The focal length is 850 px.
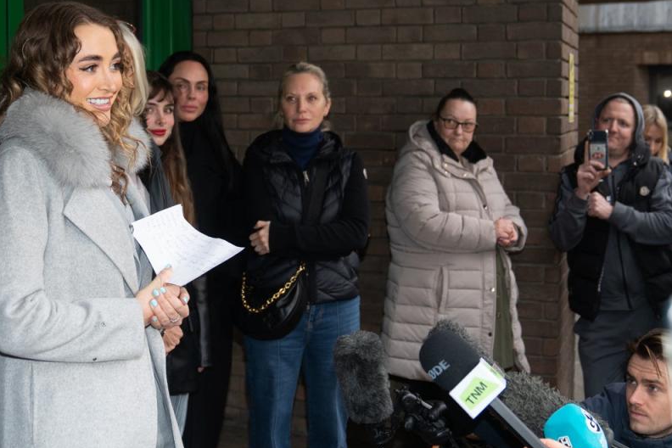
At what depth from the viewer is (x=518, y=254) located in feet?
16.1

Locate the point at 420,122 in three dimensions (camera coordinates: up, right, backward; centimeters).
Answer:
(55, 45, -459)

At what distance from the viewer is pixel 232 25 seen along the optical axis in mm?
5254

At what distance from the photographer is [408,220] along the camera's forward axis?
4.34 metres

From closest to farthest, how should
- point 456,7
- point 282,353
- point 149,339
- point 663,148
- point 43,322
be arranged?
point 43,322 < point 149,339 < point 282,353 < point 456,7 < point 663,148

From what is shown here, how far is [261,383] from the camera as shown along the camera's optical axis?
3.92 meters

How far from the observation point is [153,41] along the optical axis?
490cm

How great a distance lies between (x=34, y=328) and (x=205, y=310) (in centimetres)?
145

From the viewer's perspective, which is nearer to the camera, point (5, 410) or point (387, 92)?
point (5, 410)

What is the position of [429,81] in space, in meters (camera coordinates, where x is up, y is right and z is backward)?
(0.83, 0.55, -4.98)

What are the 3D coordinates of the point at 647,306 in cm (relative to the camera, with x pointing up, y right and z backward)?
(-43, 161, -440)

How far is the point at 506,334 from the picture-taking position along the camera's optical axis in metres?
4.48

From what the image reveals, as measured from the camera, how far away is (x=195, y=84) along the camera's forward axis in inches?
156

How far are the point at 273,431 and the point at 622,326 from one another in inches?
73.6

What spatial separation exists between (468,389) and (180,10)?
4060mm

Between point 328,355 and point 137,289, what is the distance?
5.72 ft

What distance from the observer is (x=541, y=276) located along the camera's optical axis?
4.91 metres

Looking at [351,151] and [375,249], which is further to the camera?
[375,249]

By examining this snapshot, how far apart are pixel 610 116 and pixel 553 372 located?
149cm

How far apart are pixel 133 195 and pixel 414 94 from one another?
2746 millimetres

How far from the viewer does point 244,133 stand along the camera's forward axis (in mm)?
5307

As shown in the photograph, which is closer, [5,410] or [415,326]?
[5,410]

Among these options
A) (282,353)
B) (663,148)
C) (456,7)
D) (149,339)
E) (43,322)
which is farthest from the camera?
(663,148)
